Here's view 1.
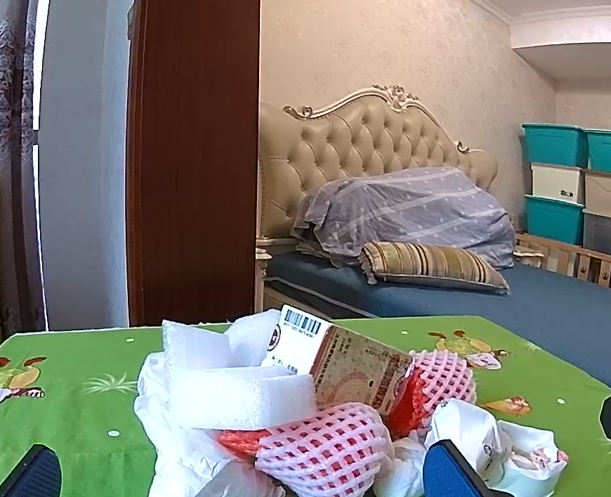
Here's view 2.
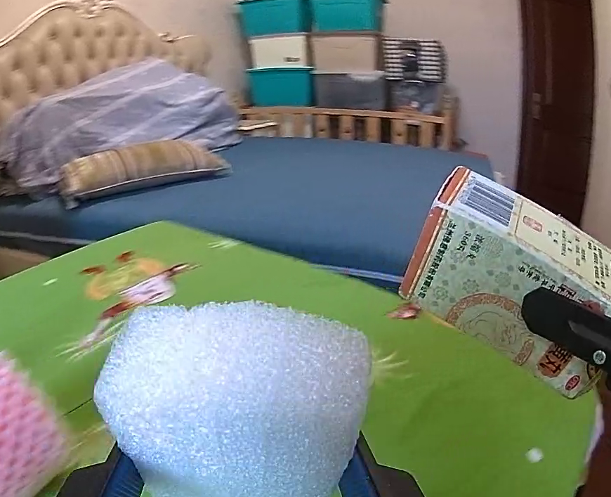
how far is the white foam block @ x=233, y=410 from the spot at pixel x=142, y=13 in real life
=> approx. 302.1 centimeters
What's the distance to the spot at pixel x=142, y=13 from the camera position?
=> approx. 243.1 centimeters
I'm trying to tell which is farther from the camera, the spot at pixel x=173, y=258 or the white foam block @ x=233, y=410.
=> the spot at pixel x=173, y=258
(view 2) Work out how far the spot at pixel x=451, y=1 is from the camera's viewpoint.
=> approx. 336.3 centimeters
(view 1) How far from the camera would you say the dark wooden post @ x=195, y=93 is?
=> approx. 83.8 centimeters
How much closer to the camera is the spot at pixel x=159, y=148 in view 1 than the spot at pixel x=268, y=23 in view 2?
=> 243.1 centimeters
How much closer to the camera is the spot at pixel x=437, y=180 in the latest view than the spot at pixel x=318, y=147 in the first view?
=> 79.7 centimeters
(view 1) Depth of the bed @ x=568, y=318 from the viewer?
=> approx. 130.3 centimeters
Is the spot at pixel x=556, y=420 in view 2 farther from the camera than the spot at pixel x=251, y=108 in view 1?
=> no
